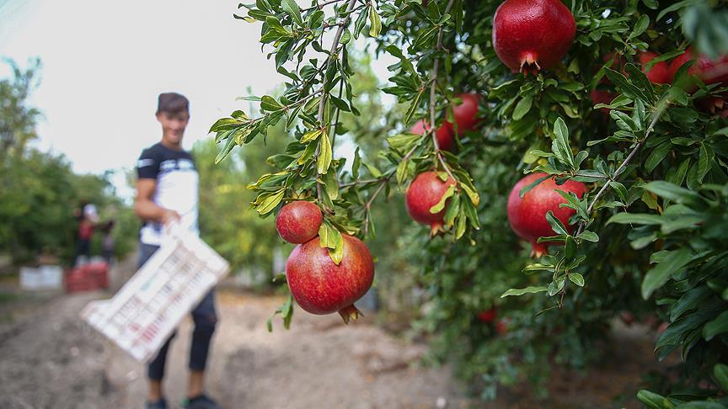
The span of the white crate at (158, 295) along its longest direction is 65 centimeters.
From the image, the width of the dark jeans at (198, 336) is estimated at 41 centimeters.
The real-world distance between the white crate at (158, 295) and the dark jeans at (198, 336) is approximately 40 centimeters.
